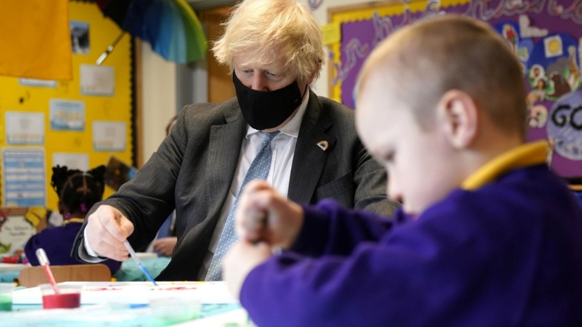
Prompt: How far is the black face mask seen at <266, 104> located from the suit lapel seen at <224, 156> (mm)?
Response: 174 millimeters

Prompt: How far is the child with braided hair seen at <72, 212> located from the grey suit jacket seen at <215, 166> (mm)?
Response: 1521 millimeters

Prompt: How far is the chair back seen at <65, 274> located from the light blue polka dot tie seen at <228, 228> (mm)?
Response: 840 millimeters

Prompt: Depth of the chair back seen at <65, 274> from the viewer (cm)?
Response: 319 centimeters

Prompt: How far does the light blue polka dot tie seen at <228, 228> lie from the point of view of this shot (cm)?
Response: 256 centimeters

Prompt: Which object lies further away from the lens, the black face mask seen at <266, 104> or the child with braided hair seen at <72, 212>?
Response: the child with braided hair

